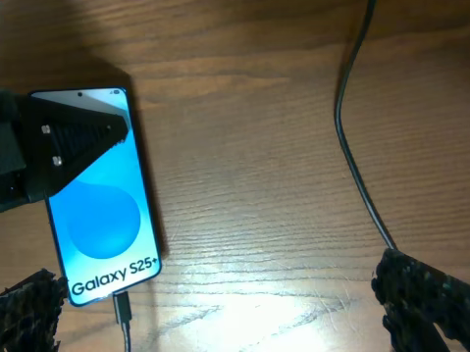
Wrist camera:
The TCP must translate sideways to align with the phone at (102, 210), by 8.1 centimetres left.
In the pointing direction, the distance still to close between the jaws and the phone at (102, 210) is 14.1 centimetres.
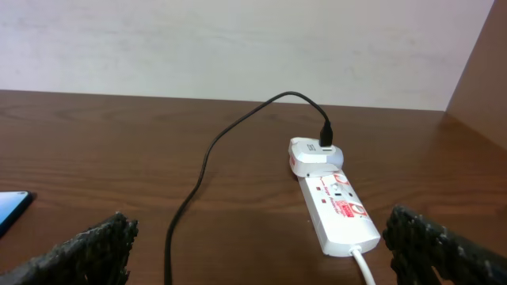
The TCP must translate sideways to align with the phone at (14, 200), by 28.0 centimetres left.
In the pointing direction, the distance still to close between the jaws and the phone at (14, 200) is 17.0 centimetres.
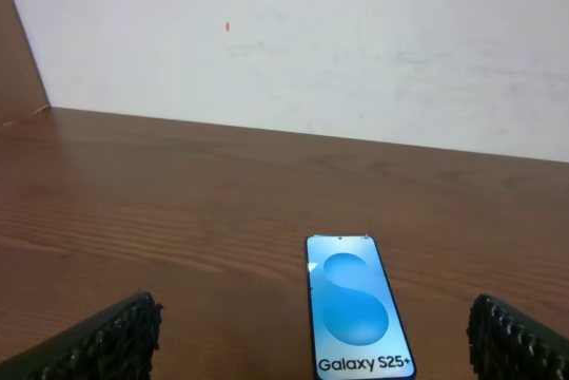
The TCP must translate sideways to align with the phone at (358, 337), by 3.3 centimetres right.
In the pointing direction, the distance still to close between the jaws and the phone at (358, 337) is 12.1 centimetres.
